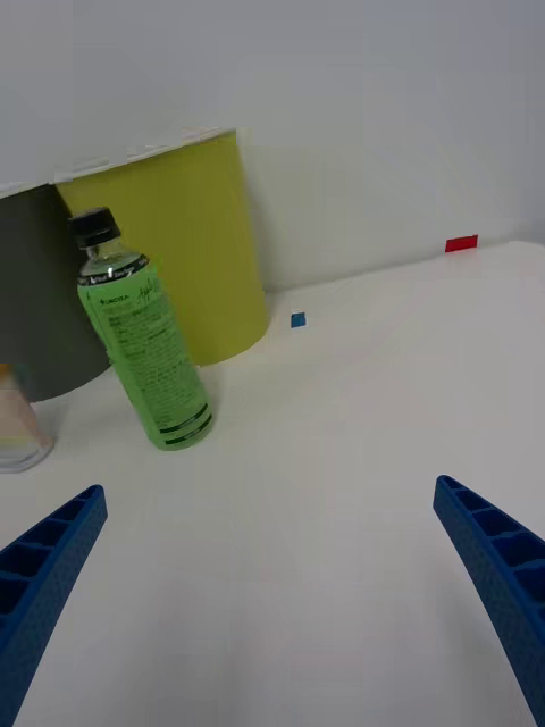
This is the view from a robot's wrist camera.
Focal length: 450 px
<question>Point to the bottle, then give the depth in centimetres.</question>
<answer>(x=142, y=341), 34.3 cm</answer>
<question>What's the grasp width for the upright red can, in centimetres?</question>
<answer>No upright red can visible</answer>
